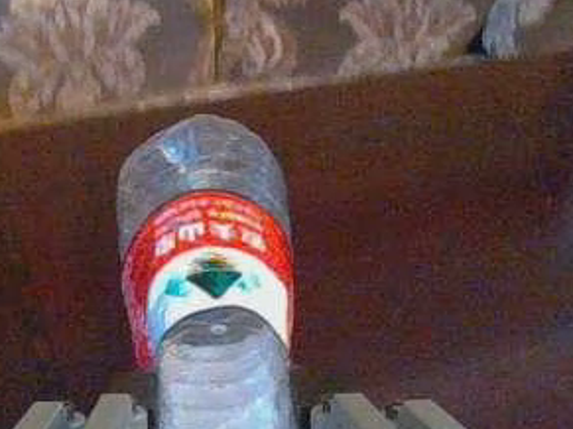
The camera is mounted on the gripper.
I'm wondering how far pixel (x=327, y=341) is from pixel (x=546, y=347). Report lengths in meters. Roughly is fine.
~0.08 m

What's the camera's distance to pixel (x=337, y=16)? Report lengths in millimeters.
~1471 mm

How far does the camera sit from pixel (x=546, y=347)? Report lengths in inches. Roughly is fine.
~12 in

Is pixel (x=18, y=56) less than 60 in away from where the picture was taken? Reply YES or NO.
YES

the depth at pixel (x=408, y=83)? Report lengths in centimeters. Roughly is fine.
~51 cm

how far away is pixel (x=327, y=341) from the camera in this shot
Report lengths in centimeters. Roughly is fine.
~31 cm

